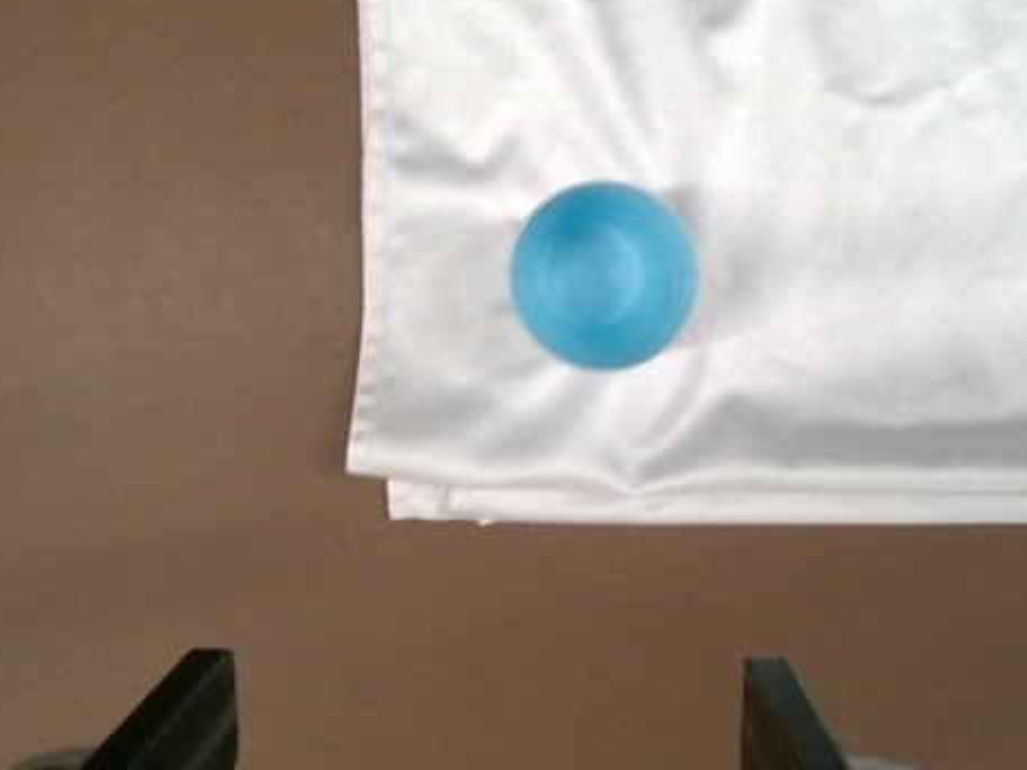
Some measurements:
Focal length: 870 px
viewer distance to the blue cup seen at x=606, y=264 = 336 mm
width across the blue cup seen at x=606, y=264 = 73 mm
